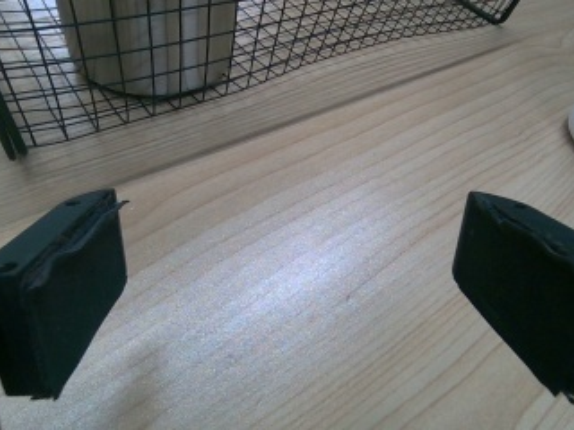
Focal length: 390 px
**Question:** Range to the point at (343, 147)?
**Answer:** 0.201 m

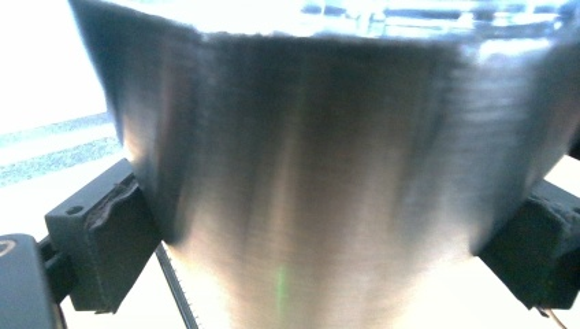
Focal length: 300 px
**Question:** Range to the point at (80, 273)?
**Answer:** 0.064 m

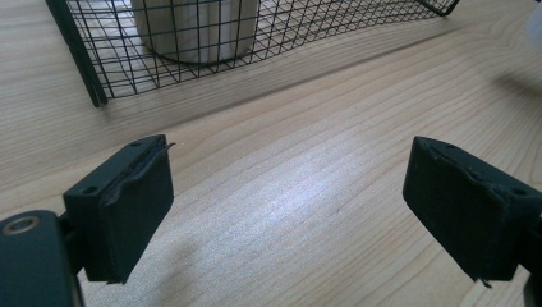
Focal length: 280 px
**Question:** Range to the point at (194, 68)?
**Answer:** 0.193 m

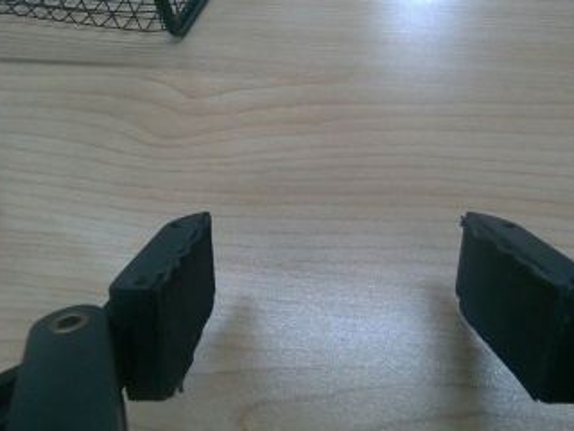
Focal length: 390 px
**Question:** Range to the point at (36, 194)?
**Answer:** 0.149 m

